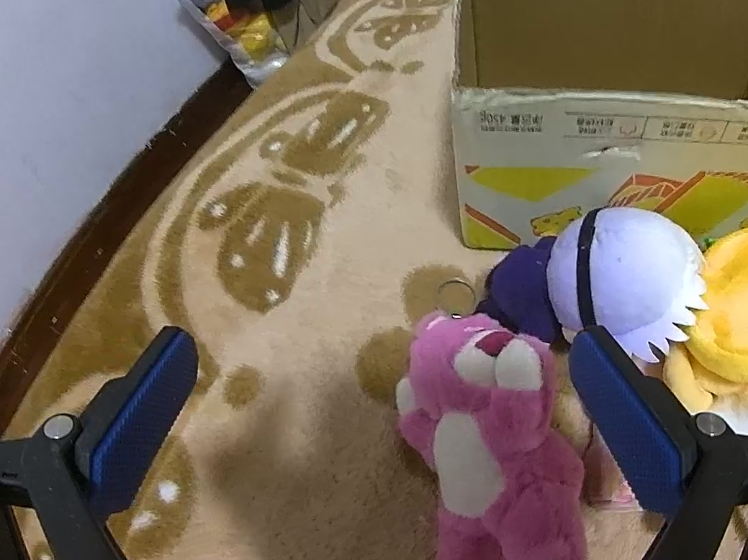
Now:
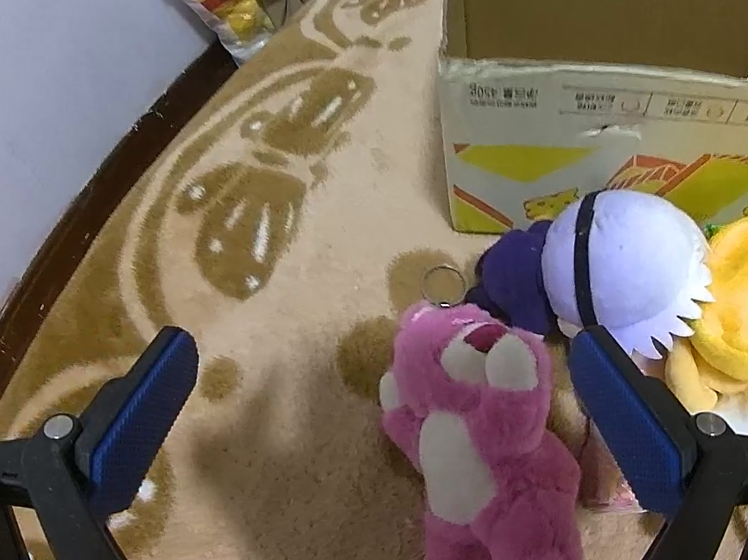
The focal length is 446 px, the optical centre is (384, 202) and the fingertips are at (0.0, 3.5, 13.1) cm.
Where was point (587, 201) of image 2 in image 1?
[588, 218]
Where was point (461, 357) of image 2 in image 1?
[472, 361]
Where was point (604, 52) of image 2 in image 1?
[605, 78]
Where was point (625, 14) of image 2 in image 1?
[627, 38]
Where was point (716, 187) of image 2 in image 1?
[712, 202]
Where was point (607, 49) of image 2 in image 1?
[609, 74]
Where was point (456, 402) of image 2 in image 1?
[468, 403]
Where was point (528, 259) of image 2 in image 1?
[535, 272]
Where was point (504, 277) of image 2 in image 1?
[512, 290]
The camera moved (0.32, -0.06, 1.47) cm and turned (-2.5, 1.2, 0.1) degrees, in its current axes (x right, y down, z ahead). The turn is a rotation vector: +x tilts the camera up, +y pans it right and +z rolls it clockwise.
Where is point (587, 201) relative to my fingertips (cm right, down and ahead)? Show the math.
Same point in image 1: (588, 218)
Lens distortion: too large to triangulate
Depth by eye ~ 16.8 cm
Right of the camera ~ 8.3 cm
Down from the camera ~ -0.1 cm
Offset = (right, down, depth) - fingertips = (8.3, -0.1, 16.8) - (0.0, 3.5, 13.1) = (8.3, -3.6, 3.7) cm
Between the fingers? no
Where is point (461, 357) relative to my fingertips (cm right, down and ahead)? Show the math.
Same point in image 1: (472, 361)
Lens distortion: too large to triangulate
Depth by eye ~ 14.1 cm
Right of the camera ~ 2.6 cm
Down from the camera ~ 5.2 cm
Offset = (right, down, depth) - fingertips = (2.6, 5.2, 14.1) - (0.0, 3.5, 13.1) = (2.6, 1.7, 1.0) cm
Between the fingers? no
